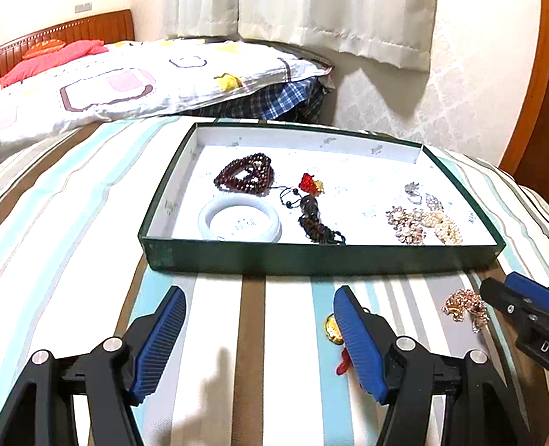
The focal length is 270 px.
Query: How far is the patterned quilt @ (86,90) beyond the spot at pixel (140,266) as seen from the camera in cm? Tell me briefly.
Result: Around 30.6 centimeters deeper.
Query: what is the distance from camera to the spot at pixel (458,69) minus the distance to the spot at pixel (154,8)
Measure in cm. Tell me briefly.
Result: That's about -91.0 centimeters.
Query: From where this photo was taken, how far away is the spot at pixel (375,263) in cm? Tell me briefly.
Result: I'd say 19.0 centimeters.
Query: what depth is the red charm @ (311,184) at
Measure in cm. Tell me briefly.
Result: Depth: 27.3 centimeters.
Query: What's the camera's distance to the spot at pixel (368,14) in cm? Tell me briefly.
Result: The depth is 64.7 centimeters.
